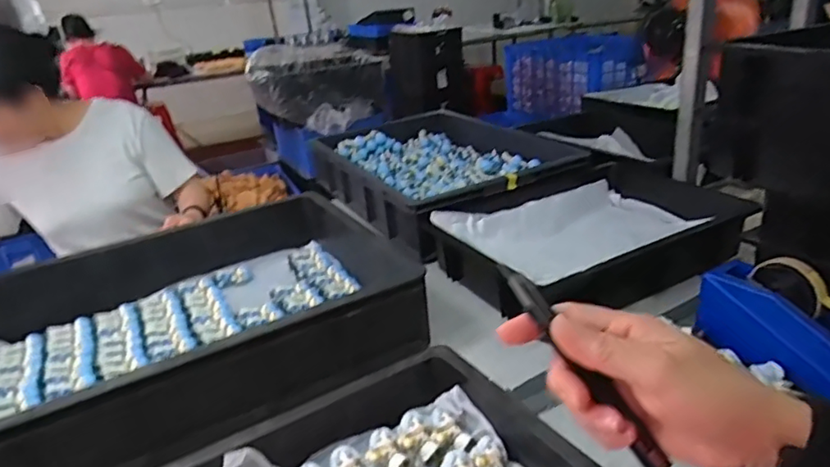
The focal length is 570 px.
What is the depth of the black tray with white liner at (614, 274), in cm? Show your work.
Endpoints: (438, 260), (760, 210)
True size ≈ 52.2 cm
Size in the image = √((760 - 438)² + (260 - 210)²) = 326 px
Depth = focal length · true size / size in the image = 570 · 52.2 / 326 = 91.3 cm
